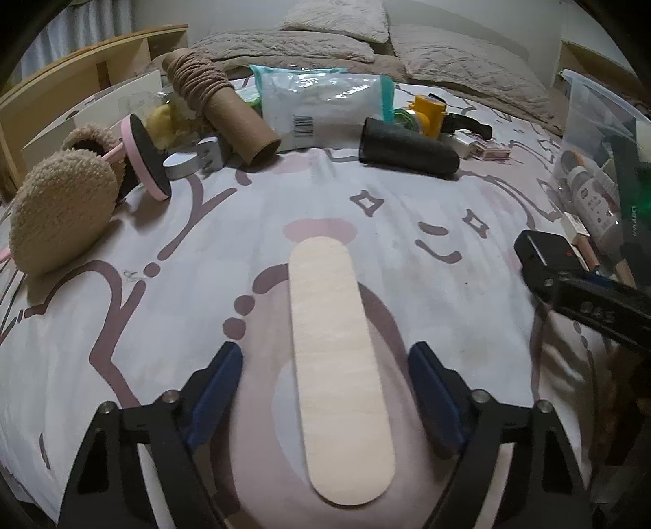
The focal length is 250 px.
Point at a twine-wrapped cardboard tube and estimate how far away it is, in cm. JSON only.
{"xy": [219, 109], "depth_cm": 19.1}
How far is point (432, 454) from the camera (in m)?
0.08
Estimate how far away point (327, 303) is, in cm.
12.3
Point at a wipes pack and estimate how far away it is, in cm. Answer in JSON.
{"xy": [321, 106], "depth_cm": 21.8}
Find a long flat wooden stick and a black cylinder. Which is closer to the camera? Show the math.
Long flat wooden stick: at (337, 366), depth ≈ 10.4 cm
Black cylinder: at (407, 152), depth ≈ 20.9 cm
Comparison: 10.4 < 20.9
Answer: long flat wooden stick
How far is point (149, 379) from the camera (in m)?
0.10
